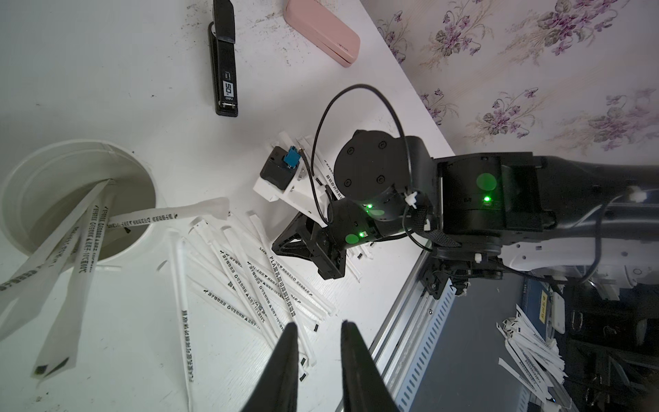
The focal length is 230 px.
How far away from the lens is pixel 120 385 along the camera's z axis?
0.252 m

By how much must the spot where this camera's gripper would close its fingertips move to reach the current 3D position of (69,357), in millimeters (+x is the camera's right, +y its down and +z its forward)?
(-120, 18, 13)

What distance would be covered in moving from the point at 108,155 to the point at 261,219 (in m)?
0.190

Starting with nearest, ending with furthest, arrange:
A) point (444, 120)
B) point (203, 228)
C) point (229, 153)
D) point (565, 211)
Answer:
1. point (565, 211)
2. point (203, 228)
3. point (229, 153)
4. point (444, 120)

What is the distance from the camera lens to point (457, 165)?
211 millimetres

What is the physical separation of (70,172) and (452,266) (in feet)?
2.032

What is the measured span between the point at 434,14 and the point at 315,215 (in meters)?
0.608

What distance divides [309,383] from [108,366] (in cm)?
25.0

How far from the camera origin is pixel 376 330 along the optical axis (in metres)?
0.425

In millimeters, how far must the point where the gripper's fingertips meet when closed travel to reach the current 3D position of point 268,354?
291

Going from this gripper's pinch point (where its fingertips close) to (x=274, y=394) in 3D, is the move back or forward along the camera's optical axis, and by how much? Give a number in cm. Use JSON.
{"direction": "back", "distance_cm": 3.5}

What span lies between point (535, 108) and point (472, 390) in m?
0.628

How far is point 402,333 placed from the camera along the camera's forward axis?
0.454 metres

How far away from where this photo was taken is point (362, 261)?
0.438 m

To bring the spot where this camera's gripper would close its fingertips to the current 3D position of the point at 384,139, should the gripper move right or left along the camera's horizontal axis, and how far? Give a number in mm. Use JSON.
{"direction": "right", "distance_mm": 47}

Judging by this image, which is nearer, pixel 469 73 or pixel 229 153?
pixel 229 153

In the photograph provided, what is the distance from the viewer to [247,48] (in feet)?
1.319

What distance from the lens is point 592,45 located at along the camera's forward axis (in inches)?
17.48

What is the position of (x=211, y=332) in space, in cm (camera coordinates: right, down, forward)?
(-14.8, 15.8, 30.2)

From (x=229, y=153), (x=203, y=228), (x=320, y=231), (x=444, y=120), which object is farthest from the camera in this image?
(x=444, y=120)

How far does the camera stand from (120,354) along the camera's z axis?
257 mm

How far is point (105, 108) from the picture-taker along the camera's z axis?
291mm

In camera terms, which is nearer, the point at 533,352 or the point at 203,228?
the point at 203,228

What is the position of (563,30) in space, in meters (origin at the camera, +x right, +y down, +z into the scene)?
(0.470, -0.319, 0.456)

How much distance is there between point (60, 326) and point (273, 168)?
17.2cm

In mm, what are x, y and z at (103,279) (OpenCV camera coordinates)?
(-251, 81, 261)

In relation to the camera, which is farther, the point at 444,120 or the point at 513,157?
the point at 444,120
